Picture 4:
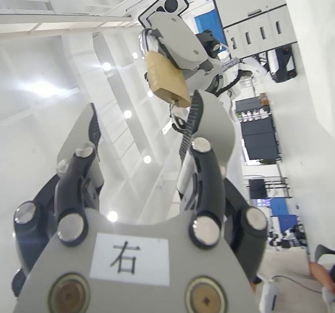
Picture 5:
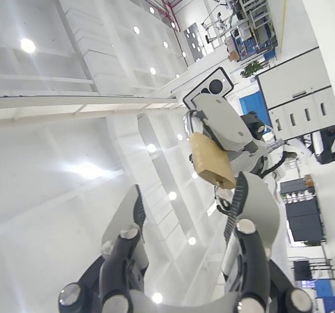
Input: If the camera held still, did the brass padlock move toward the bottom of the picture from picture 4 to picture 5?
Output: yes
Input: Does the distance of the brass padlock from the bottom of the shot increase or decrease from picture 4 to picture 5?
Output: decrease
